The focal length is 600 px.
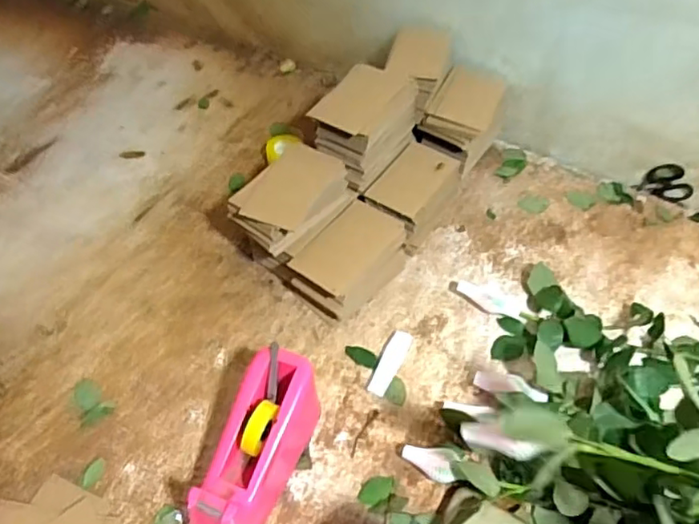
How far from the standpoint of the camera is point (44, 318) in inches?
30.27

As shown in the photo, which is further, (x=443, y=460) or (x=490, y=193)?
(x=490, y=193)

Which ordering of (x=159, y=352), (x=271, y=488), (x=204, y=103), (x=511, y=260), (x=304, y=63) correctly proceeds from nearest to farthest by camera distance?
1. (x=271, y=488)
2. (x=159, y=352)
3. (x=511, y=260)
4. (x=204, y=103)
5. (x=304, y=63)

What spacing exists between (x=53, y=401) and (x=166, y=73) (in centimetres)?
66.2

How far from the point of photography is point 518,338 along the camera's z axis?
30.82 inches

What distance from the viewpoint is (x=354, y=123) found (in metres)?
0.777

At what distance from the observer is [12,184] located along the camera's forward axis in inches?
36.38

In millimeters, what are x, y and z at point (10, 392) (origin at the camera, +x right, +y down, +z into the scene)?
(-403, 155, 694)

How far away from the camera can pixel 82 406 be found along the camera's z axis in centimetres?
68.7

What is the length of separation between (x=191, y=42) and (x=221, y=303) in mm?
605

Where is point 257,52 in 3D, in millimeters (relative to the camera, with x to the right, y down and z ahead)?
(-183, -417, 1186)

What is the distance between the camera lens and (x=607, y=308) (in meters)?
0.826

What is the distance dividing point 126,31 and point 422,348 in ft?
2.980

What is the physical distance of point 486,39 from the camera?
944 mm

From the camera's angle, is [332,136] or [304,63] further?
[304,63]

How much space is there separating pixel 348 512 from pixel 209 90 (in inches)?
30.36

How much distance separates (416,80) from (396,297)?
306 mm

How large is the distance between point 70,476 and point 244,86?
28.73 inches

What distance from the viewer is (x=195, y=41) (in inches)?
45.30

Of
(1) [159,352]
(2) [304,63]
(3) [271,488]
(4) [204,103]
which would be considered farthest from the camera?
(2) [304,63]

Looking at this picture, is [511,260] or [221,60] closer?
[511,260]

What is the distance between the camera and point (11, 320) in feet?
2.496

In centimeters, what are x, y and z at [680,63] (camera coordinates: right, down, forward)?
(44.2, -26.6, 82.6)
